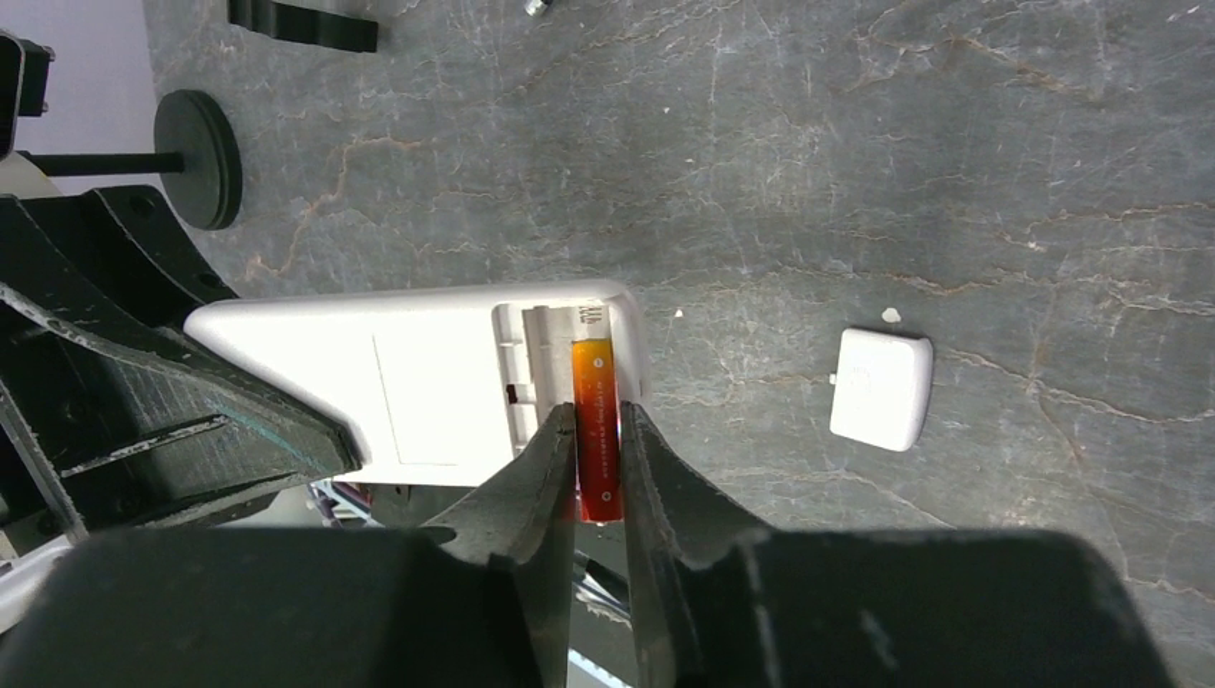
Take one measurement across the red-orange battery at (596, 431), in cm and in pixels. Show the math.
True size: about 4.2 cm
Opposite edges: (592, 339), (601, 520)
Apparent size = sqrt((601 - 592)^2 + (520 - 339)^2) = 181 px
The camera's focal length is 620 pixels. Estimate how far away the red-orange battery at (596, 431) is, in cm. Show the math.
Distance = focal length * true size / apparent size = 620 * 4.2 / 181 = 14.4 cm
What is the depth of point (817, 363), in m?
0.278
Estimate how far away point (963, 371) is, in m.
0.246
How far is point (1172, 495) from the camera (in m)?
0.219
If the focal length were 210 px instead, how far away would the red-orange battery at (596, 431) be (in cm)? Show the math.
Distance = focal length * true size / apparent size = 210 * 4.2 / 181 = 4.9 cm
